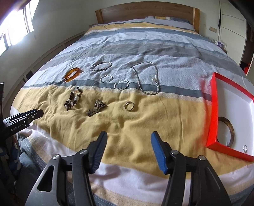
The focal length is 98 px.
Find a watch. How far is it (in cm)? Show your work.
Position in the image: (96, 108)
Edges: (86, 114), (102, 102)
Apparent size = √((102 − 86)² + (114 − 102)²) = 20 px
Real size ≈ 4.6 cm
Depth = focal length × real size / apparent size = 98 × 4.6 / 20 = 22.5 cm
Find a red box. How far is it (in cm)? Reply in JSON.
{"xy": [212, 111], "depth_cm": 15.6}
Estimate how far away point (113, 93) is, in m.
0.23
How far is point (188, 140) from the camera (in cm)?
14.1
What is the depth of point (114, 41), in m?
0.53
